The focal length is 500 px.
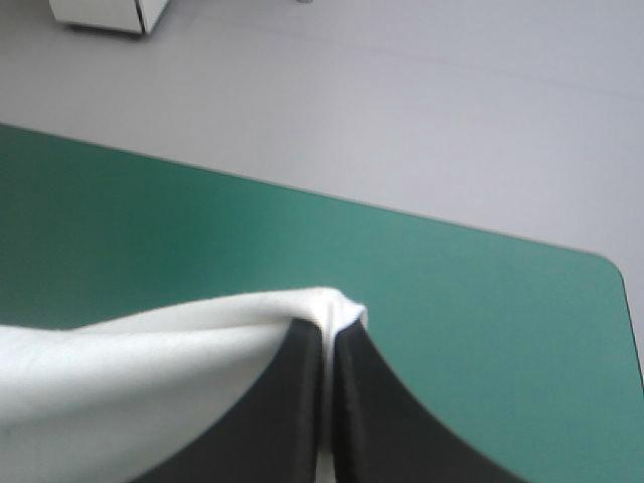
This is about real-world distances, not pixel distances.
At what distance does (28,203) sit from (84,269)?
13.6 centimetres

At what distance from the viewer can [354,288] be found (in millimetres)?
592

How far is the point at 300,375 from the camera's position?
0.089 m

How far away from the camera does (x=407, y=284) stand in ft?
1.969

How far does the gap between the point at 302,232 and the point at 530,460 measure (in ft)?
1.141

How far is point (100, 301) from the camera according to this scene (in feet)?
1.842

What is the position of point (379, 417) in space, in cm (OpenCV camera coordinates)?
(0.9, 3.0, 7.6)

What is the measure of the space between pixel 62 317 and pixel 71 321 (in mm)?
12

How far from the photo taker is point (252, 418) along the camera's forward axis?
0.075 m

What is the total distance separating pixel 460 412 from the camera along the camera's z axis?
507 mm

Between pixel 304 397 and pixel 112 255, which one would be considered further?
pixel 112 255

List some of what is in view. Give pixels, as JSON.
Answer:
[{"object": "T-shirt", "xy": [132, 382]}]

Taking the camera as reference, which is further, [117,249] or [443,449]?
[117,249]

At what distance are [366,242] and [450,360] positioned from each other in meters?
0.176

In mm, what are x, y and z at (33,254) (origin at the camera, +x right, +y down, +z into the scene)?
(-341, 43, 596)

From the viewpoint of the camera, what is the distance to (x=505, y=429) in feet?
1.633

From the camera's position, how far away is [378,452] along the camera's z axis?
0.066m

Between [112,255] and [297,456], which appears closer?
[297,456]
